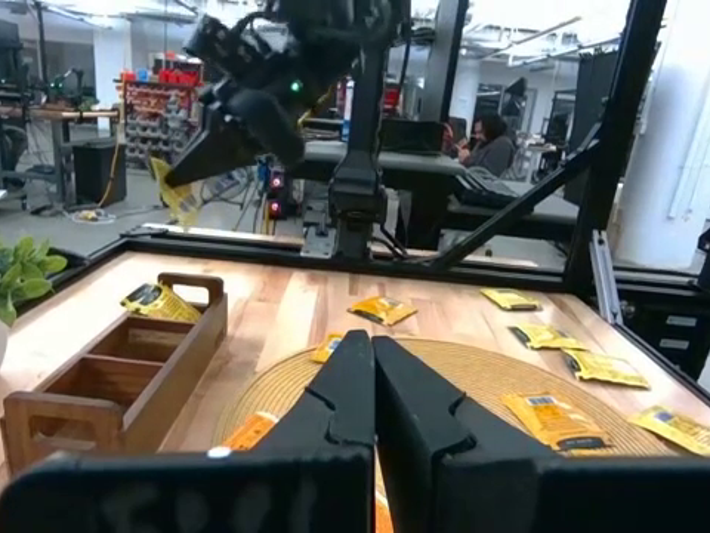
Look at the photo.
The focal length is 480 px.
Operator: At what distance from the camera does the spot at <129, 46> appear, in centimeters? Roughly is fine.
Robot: 421 centimeters
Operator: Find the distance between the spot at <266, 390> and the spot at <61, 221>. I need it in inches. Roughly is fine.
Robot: 136 inches
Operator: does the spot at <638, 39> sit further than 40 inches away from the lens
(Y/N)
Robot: N
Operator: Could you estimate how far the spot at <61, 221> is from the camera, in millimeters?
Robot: 3249 millimeters
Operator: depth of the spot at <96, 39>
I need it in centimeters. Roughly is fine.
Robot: 419 centimeters
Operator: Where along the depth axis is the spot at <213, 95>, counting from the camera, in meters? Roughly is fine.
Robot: 0.40 meters
